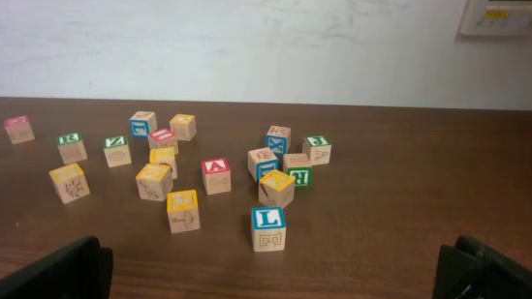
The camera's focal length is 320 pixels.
Q: Test: the cube at x=266, y=217 width greater than 7 centimeters?
A: no
Q: From where this photo was taken, how far away is the cube at x=266, y=217? Answer in centimeters.
A: around 30.2 centimeters
